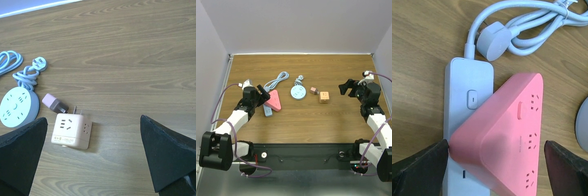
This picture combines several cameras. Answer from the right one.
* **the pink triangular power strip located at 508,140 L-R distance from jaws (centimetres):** right 0.9
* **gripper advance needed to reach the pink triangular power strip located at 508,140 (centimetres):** 1.6
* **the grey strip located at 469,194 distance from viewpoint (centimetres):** 19.1
